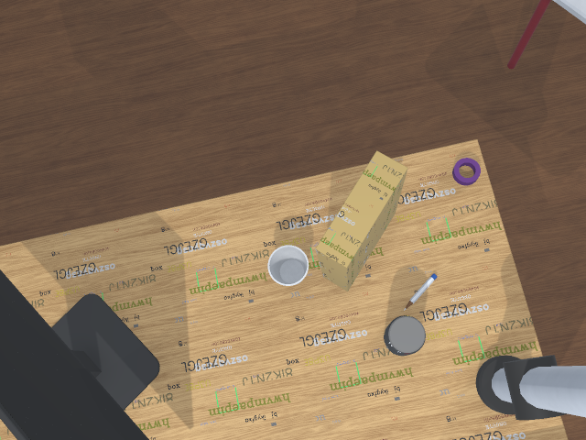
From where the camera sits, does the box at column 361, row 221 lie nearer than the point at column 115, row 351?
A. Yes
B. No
A. Yes

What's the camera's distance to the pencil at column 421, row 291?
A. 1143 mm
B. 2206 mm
A. 1143 mm

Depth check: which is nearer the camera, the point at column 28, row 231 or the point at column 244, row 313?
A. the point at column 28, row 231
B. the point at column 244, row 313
B. the point at column 244, row 313

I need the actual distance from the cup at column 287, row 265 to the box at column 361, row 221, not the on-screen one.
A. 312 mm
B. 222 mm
A. 312 mm

